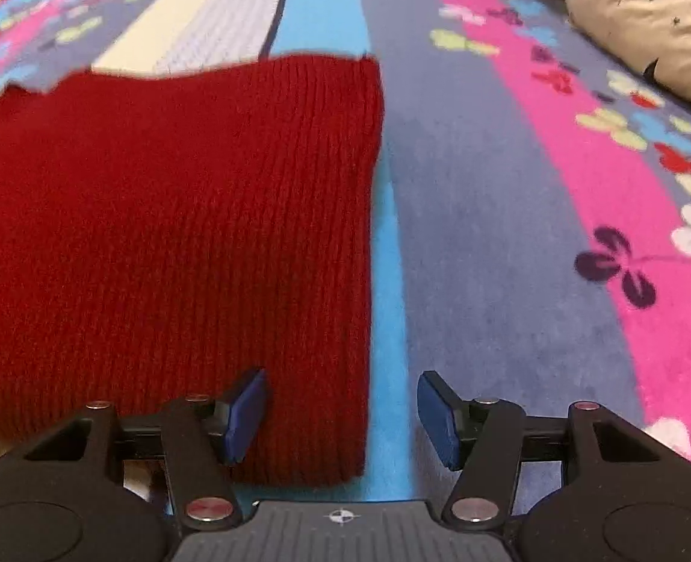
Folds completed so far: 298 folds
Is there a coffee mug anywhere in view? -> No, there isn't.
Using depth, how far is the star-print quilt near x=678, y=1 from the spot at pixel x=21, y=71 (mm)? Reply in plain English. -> roughly 821 millimeters
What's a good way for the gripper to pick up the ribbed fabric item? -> Pinch a folded edge and lift gently.
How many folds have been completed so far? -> 298 folds
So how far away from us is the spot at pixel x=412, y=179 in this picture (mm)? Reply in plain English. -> Estimated at 282 millimeters.
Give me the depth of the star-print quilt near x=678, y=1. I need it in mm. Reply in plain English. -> The star-print quilt near x=678, y=1 sits about 349 millimeters away.
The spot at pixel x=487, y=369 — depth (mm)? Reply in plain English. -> The camera is 204 millimeters from the spot at pixel x=487, y=369.
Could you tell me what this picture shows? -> A robot gripper reaches over a folded dark red ribbed cloth lying on a colorful striped and flowered blanket.
